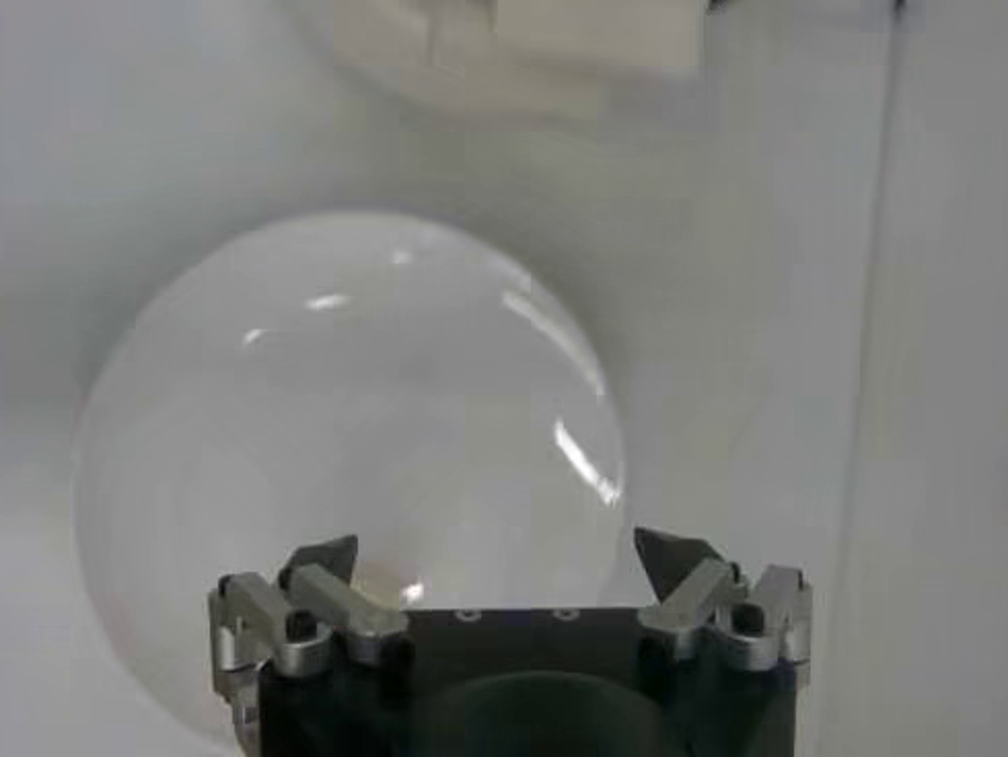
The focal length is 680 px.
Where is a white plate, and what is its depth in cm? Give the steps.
Position in the image: (352, 387)
Endpoints: (76, 548), (592, 353)
Size in the image = √((592 − 76)² + (548 − 353)²) = 552 px
Actual size ≈ 30.5 cm
Depth = focal length × actual size / size in the image = 680 × 30.5 / 552 = 37.6 cm
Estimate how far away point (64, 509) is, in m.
0.361
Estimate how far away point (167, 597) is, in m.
0.368
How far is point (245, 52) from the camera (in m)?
0.380
